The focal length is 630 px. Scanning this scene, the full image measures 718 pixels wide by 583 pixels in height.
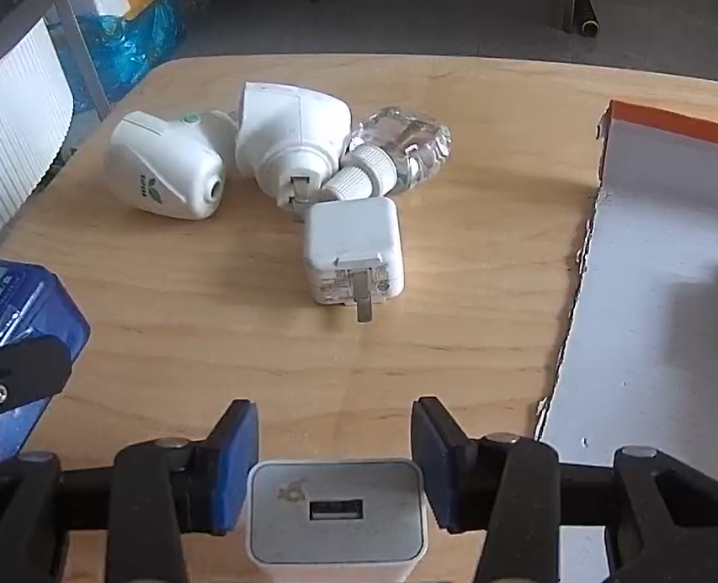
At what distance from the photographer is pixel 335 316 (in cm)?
26.4

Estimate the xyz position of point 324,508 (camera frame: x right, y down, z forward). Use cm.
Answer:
(-0.6, 4.3, 11.8)

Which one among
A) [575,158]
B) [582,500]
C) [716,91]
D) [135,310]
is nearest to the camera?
[582,500]

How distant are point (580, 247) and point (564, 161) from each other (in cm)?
6.5

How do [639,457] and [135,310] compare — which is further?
[135,310]

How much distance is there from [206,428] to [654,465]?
7.16 inches

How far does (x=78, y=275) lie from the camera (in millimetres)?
300

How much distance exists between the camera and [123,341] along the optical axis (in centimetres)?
26.7

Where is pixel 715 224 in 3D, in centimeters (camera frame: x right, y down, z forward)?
(17.2, -3.1, 26.7)

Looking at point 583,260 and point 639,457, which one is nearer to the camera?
point 639,457

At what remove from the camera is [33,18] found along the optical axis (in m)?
0.51

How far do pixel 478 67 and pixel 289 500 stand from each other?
0.34 m

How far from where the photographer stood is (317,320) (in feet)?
0.86

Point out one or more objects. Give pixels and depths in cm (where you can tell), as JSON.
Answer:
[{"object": "white plug adapter", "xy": [353, 255], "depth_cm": 24.8}, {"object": "open orange-edged cardboard box", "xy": [664, 314], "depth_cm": 23.9}, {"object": "clear liquid bottle", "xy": [399, 145]}, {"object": "white USB charger cube", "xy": [336, 520], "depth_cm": 11.7}]

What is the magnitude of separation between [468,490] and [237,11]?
5.057ft

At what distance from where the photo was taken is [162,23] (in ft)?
4.03

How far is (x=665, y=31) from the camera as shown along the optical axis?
1.20 metres

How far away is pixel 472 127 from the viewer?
13.60 inches
